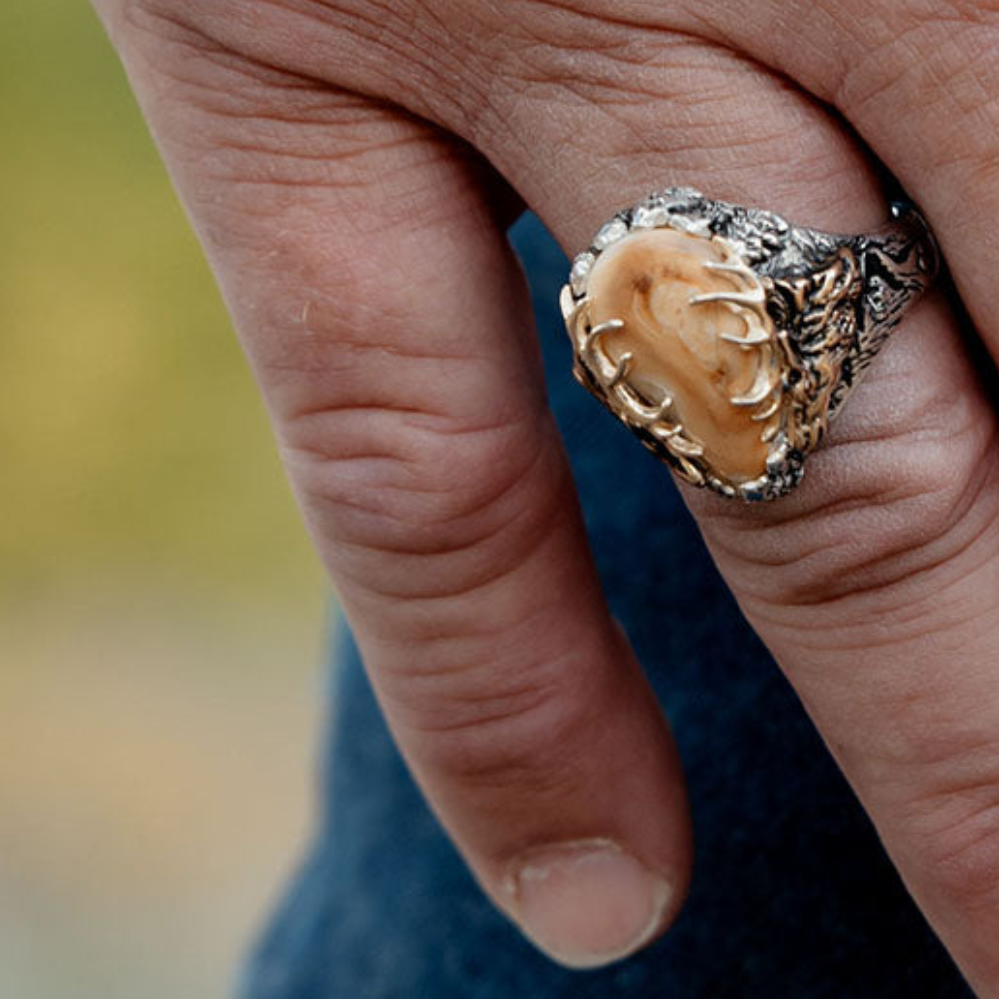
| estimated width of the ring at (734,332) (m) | 0.023 |
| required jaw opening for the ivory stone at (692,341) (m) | 0.012 |
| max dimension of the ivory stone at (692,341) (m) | 0.020 |
